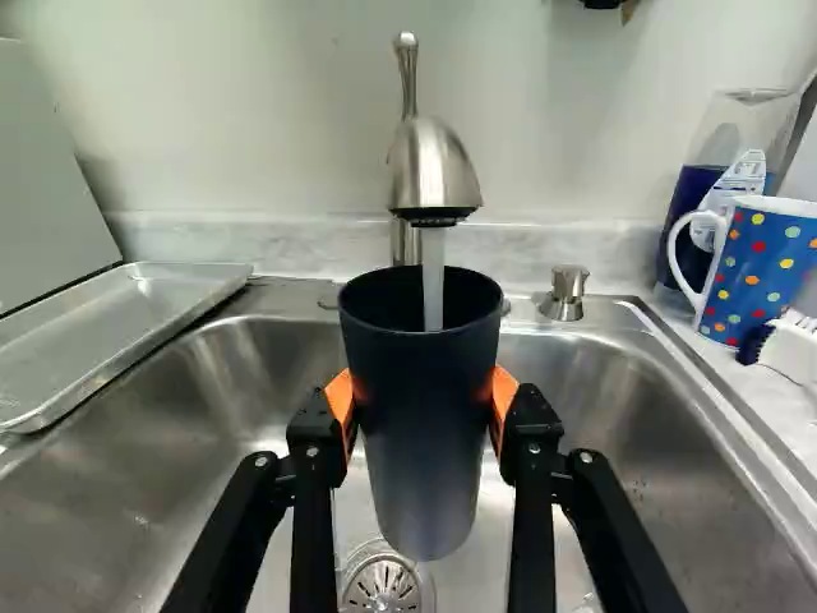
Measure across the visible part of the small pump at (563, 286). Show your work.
Physical size ≈ 7.0 cm
Endpoints: (559, 321), (567, 264)
Size in pixels = √((567 − 559)² + (321 − 264)²) = 58 px
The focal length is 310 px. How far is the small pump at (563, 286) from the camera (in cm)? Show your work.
Depth = focal length × physical size ÷ size in pixels = 310 × 7.0 ÷ 58 = 37.4 cm
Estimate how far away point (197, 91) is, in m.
0.41
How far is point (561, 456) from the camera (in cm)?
12.3
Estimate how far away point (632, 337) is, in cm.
34.7
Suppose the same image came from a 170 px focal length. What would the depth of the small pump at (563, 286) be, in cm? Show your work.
Depth = focal length × physical size ÷ size in pixels = 170 × 7.0 ÷ 58 = 20.5 cm
